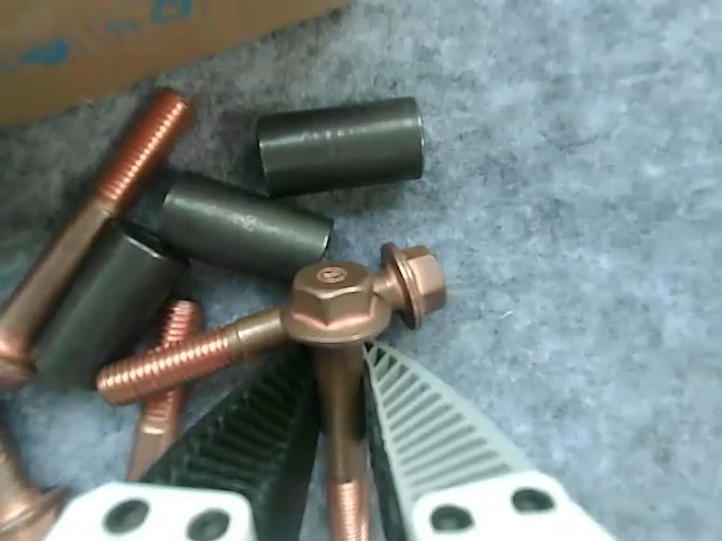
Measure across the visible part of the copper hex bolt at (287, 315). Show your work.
True span ≈ 7.0 cm
Edges: (130, 357), (443, 275)
Span in the image = √((443 − 130)² + (357 − 275)²) = 324 px
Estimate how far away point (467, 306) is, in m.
0.124
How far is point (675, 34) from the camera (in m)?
0.121
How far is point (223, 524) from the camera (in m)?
0.073
